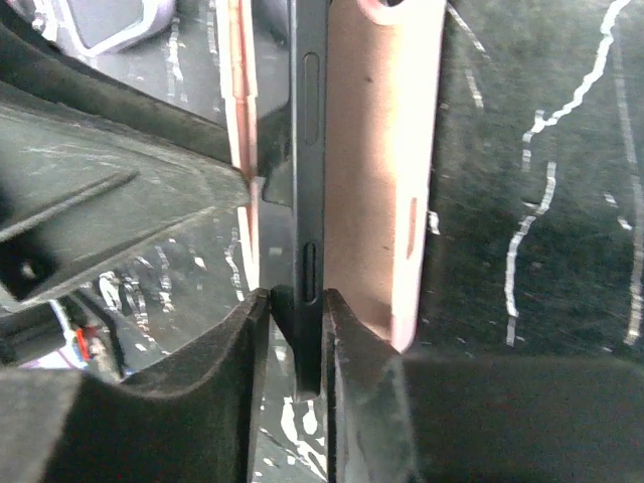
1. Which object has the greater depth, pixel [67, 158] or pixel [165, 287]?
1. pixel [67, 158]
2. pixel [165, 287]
2
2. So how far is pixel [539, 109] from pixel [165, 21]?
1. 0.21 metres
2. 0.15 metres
2
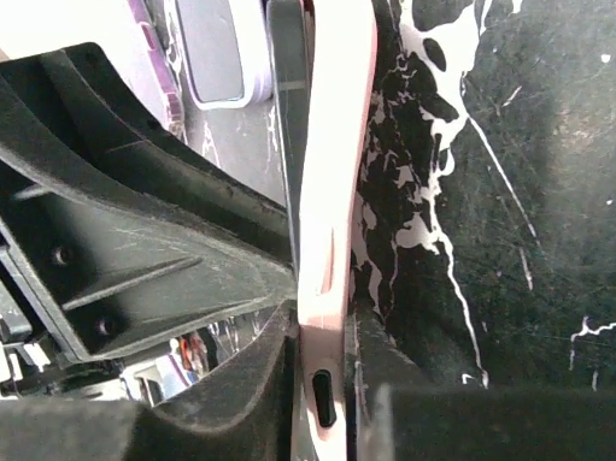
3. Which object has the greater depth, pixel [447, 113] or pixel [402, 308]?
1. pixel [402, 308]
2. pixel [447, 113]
1
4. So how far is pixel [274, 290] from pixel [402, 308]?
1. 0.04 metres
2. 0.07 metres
1
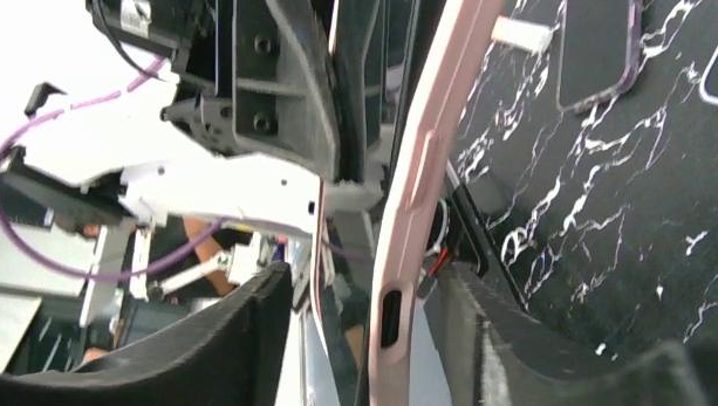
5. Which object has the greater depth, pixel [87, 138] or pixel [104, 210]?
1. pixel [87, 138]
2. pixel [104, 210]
2
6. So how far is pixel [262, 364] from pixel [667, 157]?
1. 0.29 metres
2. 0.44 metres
1
